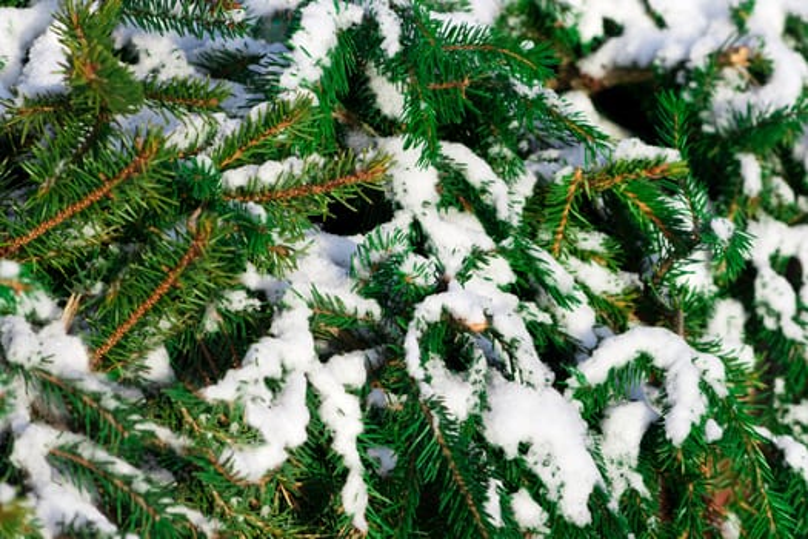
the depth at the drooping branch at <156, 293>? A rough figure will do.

~85 centimetres

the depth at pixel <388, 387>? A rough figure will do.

~93 centimetres

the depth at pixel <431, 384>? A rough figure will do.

~92 centimetres

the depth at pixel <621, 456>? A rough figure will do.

~98 centimetres

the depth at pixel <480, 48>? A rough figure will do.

~101 centimetres

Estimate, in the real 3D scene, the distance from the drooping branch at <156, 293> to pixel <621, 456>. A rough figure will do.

~40 centimetres

